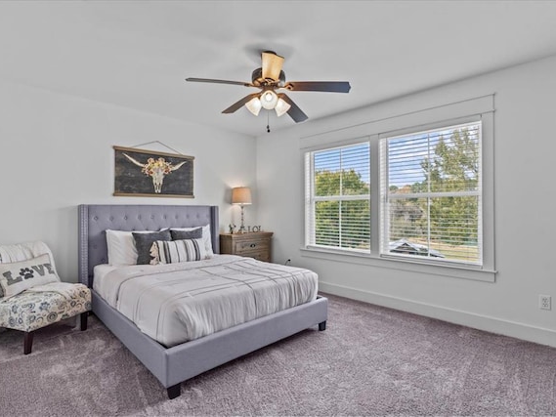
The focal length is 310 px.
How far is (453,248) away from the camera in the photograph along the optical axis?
335 centimetres

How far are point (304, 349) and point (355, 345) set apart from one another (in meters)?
0.47

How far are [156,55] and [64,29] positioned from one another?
0.65 metres

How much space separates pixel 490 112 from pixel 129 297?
3.72m

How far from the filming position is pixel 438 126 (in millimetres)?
3415

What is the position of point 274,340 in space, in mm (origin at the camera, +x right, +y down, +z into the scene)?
(-34, 1121, 2666)

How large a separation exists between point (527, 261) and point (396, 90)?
2.12 m

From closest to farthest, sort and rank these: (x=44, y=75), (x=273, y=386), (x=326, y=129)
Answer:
1. (x=273, y=386)
2. (x=44, y=75)
3. (x=326, y=129)

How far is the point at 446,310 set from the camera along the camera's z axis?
3370 mm

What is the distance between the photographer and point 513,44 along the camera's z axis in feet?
8.33

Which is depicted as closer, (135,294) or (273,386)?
(273,386)

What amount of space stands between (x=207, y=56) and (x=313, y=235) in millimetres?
2939

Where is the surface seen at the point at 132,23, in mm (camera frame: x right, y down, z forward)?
(-1035, -1312, 2224)

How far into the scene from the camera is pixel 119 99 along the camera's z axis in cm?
369

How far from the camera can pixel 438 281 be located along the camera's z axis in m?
3.44

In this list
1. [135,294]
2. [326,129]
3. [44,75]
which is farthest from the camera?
[326,129]

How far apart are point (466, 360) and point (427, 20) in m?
2.59

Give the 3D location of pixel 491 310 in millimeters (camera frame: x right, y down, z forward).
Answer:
(2090, 997, 3088)

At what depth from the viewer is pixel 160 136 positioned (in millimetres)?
4348

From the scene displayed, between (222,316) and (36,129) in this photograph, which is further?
(36,129)

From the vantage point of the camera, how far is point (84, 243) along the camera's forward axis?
139 inches

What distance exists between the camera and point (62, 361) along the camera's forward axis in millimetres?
2486
